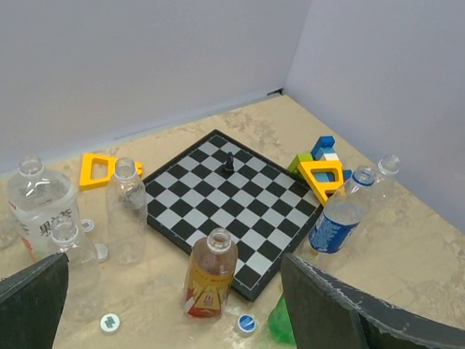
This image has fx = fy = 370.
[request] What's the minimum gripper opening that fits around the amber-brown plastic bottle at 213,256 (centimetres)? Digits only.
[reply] 6.2
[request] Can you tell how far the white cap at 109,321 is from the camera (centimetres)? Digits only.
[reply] 55.0
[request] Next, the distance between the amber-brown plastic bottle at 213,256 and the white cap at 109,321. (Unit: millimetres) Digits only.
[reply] 204
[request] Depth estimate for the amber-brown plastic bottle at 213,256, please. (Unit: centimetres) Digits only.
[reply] 47.1
